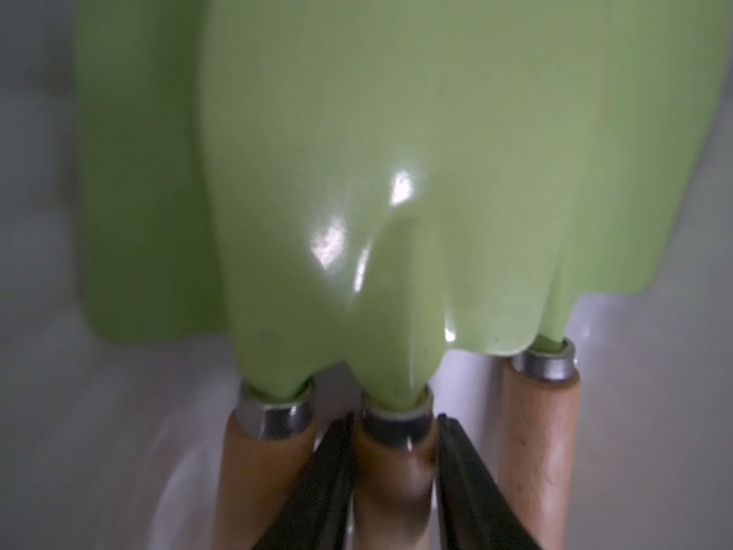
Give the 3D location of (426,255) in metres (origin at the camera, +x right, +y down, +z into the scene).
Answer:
(0.013, -0.004, 0.063)

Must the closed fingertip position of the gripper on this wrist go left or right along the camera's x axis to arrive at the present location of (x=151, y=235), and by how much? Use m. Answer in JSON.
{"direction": "left", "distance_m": 0.052}

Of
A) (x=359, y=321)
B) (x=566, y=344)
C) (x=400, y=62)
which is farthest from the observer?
(x=566, y=344)

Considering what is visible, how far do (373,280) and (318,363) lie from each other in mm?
23

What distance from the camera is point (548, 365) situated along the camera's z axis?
3.51 inches

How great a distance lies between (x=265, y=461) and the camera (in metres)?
0.08

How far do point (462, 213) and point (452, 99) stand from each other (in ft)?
0.06

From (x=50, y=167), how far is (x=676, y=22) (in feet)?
0.40

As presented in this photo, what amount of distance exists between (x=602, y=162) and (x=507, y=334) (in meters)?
0.04

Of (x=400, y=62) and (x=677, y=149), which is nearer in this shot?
(x=400, y=62)

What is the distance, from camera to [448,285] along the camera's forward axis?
0.07 metres

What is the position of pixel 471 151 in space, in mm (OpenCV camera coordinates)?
(19, -21, 55)

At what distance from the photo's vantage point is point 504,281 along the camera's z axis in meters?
0.07

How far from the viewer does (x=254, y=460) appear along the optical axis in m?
0.08

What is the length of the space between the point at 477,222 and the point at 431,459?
0.06 meters

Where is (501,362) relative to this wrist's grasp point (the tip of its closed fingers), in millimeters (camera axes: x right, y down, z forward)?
(39, -20, 5)

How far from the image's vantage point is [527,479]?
0.09 metres

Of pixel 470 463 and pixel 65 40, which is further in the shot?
pixel 470 463

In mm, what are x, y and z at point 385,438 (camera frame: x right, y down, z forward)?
(5, 38, 77)

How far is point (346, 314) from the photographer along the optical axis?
69mm

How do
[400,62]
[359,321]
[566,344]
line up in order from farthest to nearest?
[566,344], [359,321], [400,62]

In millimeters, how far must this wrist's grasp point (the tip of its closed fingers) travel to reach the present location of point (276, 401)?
40

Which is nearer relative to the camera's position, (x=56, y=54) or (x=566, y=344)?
(x=56, y=54)

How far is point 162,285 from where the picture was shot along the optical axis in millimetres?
73

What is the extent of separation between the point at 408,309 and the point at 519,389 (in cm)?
5.5

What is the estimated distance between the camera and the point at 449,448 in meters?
0.08
